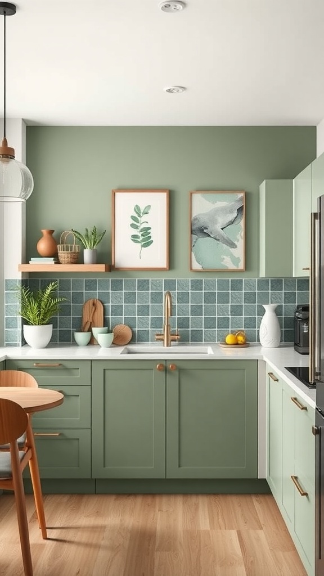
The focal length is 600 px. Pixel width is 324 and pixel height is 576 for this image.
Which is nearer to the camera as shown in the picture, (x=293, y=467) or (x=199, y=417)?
(x=293, y=467)

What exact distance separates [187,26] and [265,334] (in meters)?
2.24

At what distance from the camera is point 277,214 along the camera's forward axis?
13.6 ft

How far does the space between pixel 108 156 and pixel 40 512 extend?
249 cm

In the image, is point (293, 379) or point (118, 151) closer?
point (293, 379)

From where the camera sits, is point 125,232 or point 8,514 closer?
point 8,514

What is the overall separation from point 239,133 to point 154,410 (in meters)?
2.09

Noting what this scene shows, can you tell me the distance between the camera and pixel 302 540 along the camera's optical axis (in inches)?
106

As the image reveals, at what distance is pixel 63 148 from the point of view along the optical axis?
443 centimetres

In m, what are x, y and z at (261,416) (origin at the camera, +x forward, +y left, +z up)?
(3.83, -0.63, -0.82)

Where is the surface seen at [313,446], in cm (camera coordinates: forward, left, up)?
(248, -62, -65)

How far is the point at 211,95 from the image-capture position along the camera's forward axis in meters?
3.72

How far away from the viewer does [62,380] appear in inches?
152

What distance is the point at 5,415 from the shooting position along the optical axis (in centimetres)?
261

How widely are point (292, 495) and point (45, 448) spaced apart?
167cm

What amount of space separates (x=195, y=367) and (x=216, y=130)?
1762 mm

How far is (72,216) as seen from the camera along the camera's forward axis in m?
4.44

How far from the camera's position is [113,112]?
4.11 m

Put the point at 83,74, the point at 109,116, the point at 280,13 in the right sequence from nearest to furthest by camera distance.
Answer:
the point at 280,13 < the point at 83,74 < the point at 109,116

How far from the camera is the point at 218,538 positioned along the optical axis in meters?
3.24

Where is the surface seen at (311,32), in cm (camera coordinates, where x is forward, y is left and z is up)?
(278, -69, 118)

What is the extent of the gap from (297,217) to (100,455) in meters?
2.00

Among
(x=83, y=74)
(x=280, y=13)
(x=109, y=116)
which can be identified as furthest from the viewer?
(x=109, y=116)
